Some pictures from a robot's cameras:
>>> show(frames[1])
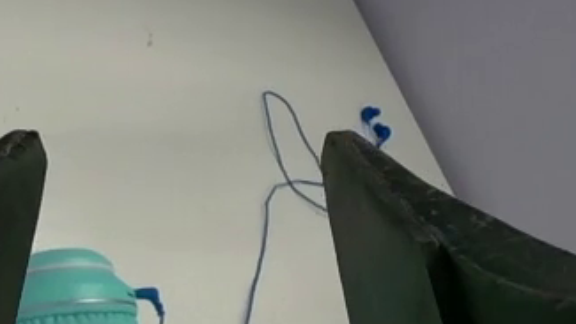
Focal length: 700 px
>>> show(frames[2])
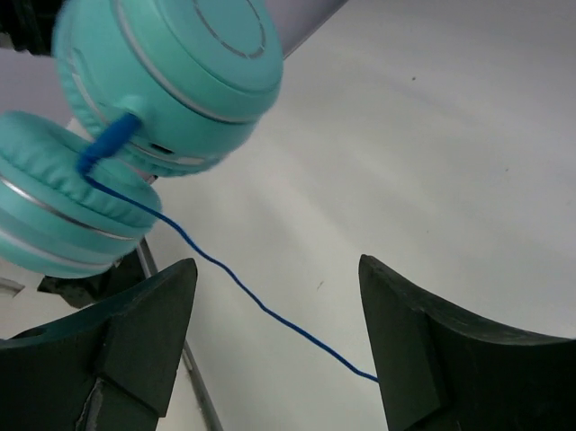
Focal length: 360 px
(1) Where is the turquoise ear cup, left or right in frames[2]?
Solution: Left.
